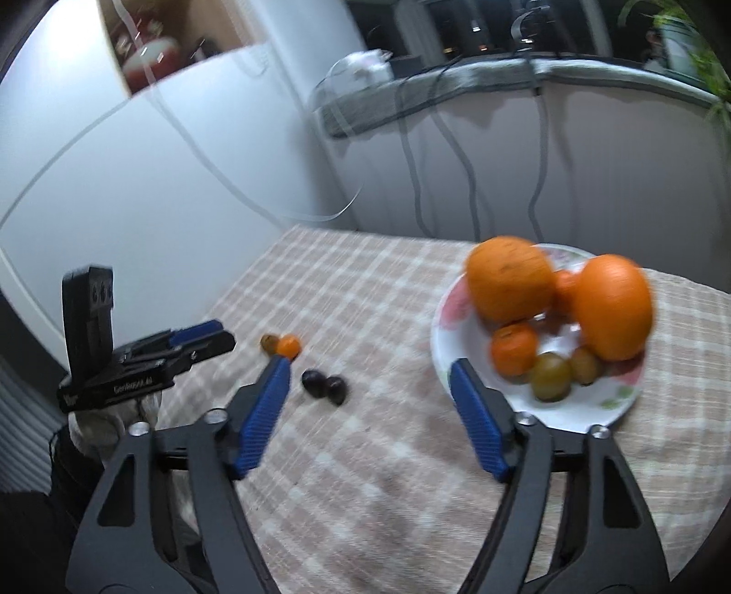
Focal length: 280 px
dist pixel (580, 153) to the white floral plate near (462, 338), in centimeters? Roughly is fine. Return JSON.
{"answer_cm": 34}
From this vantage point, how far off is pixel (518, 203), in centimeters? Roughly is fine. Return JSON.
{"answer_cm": 41}
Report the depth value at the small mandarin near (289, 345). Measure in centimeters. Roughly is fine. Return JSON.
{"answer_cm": 28}
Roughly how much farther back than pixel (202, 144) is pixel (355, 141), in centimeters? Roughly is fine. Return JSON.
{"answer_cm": 14}
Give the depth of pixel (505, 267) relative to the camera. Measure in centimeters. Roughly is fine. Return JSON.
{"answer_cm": 17}
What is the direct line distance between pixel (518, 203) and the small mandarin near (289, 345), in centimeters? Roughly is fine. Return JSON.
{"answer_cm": 41}
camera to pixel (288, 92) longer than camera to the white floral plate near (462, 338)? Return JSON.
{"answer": true}
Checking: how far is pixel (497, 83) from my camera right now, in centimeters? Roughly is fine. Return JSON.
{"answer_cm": 28}
